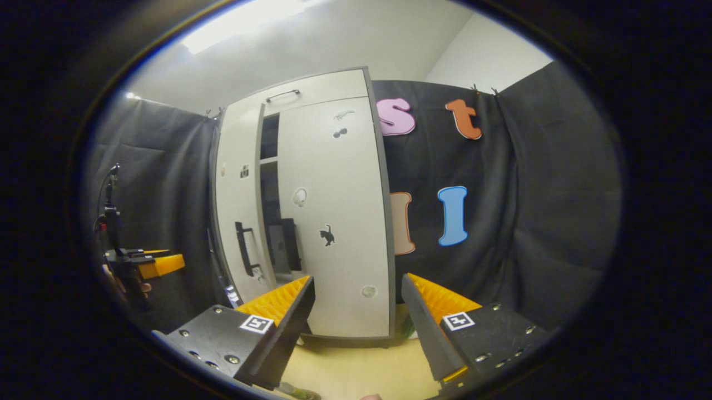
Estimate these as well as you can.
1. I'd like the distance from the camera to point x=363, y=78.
40.4 cm.
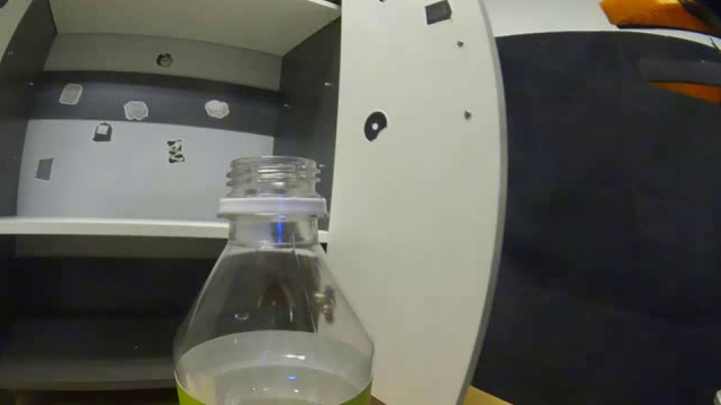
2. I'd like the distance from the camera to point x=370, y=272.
39.8 cm.
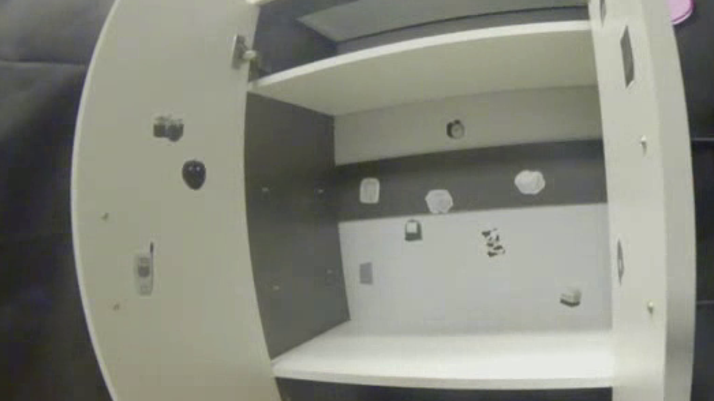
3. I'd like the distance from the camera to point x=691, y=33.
61.3 cm.
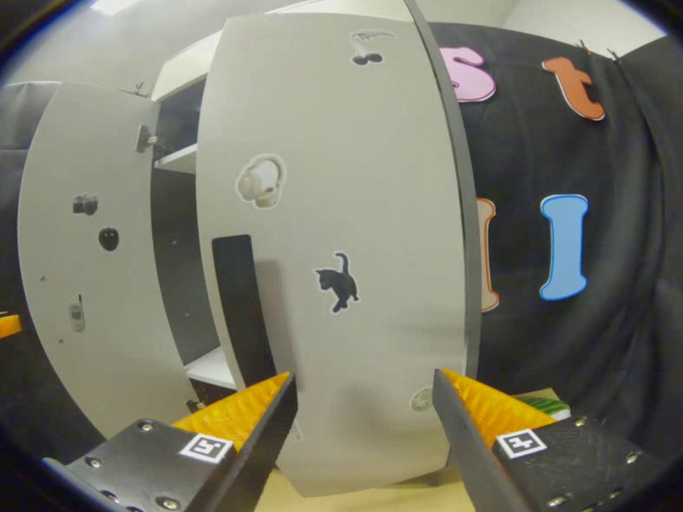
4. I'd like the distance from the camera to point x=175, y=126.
44.1 cm.
